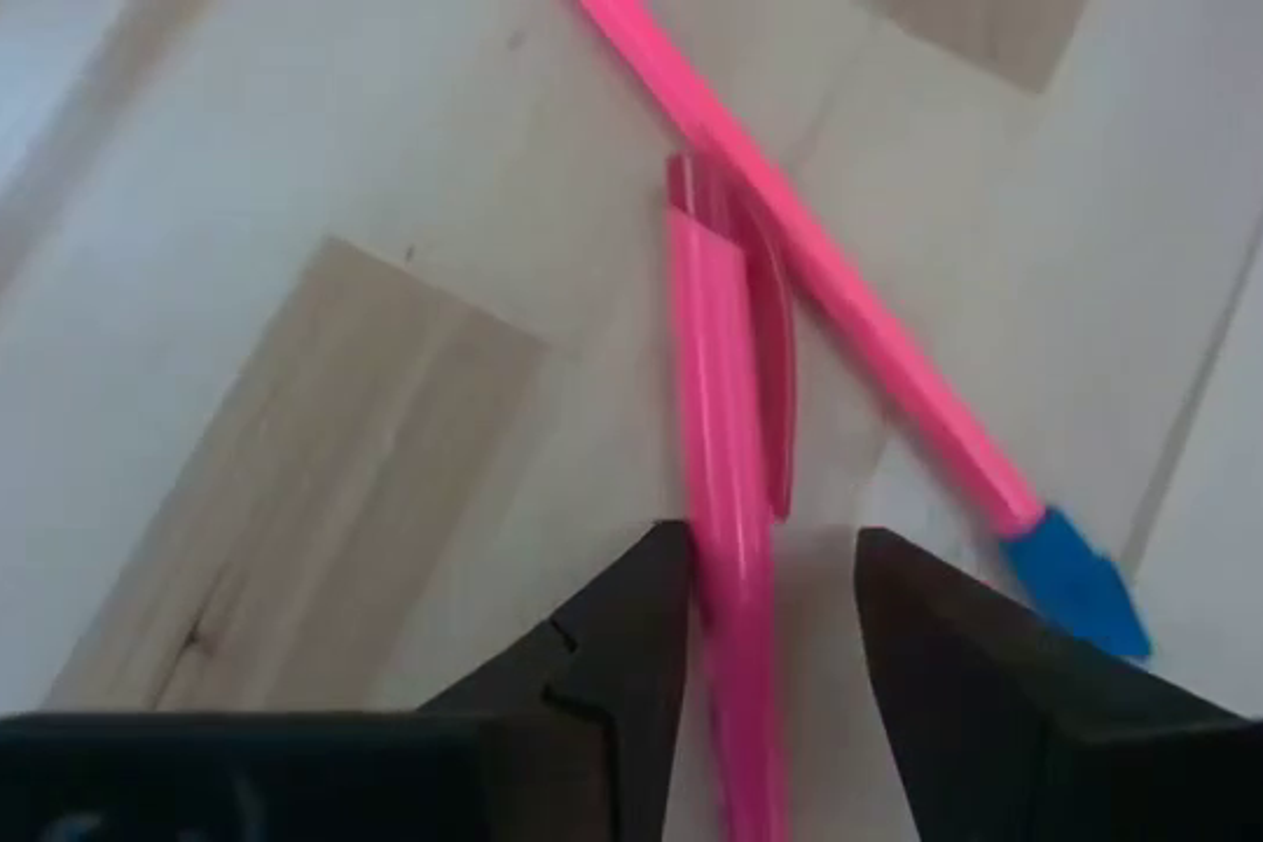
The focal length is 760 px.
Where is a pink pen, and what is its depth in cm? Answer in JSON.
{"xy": [737, 492], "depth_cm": 9.6}
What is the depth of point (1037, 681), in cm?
6.3
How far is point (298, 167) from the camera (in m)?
0.104
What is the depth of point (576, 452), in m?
0.104
